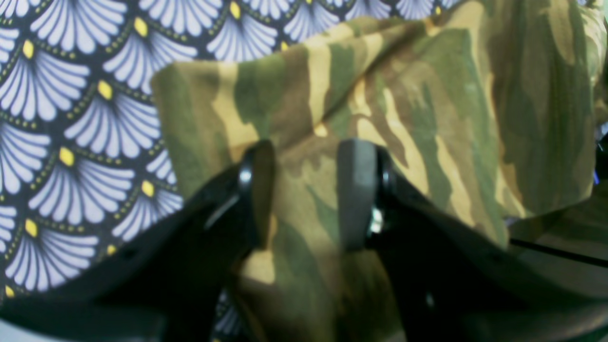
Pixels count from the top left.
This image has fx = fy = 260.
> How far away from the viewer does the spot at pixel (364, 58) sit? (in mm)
106
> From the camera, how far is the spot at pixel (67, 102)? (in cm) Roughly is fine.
8
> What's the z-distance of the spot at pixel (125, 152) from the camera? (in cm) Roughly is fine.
9
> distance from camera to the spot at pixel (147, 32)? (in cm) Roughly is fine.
9
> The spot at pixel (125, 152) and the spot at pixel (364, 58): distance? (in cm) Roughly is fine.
10
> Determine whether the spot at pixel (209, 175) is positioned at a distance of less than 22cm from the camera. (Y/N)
Y
